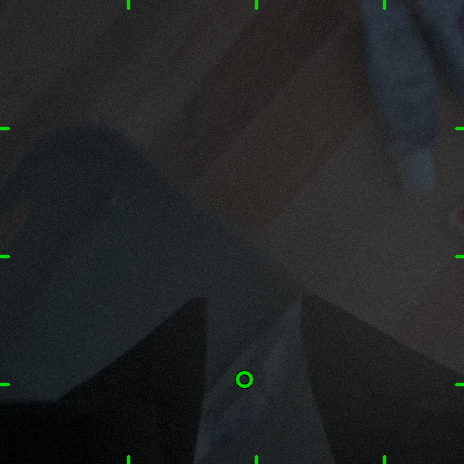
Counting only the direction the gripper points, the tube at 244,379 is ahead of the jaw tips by 0.078 m.
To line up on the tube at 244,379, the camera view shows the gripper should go down.
